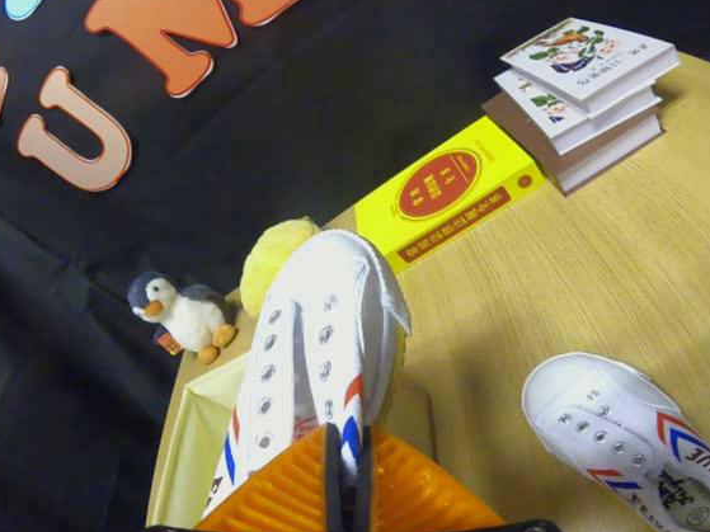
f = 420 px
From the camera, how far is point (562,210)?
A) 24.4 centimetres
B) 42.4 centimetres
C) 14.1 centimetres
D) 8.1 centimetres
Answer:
B) 42.4 centimetres
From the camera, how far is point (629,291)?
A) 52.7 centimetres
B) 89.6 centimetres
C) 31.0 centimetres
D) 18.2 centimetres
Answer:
C) 31.0 centimetres
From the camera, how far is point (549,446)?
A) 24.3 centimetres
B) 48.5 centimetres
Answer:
A) 24.3 centimetres
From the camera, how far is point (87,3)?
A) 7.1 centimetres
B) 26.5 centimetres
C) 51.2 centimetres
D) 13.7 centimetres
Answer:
C) 51.2 centimetres
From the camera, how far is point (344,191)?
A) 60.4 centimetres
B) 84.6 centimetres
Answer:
B) 84.6 centimetres
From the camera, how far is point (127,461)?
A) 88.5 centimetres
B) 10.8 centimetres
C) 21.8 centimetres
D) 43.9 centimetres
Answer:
A) 88.5 centimetres
